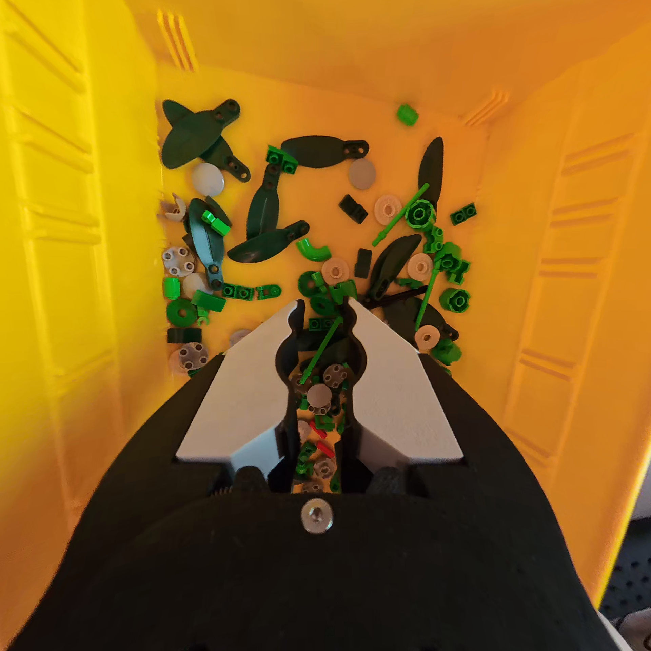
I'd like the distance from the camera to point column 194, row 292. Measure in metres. 0.150
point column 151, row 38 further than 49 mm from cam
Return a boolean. True
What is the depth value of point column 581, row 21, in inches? 4.1
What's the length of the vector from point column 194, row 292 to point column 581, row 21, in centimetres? 20.0
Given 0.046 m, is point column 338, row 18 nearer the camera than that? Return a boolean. False
